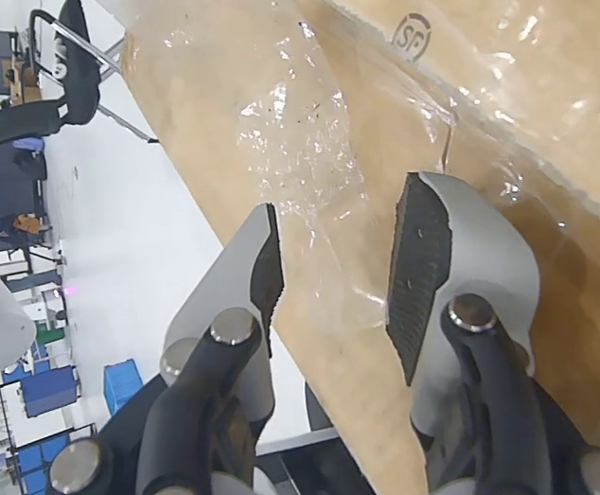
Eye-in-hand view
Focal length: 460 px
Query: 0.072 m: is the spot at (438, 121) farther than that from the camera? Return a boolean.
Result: True
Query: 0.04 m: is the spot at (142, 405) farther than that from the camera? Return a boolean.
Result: True
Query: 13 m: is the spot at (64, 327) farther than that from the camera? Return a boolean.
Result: False
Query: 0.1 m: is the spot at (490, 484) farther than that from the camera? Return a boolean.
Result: False
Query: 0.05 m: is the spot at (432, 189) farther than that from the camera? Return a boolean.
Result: True
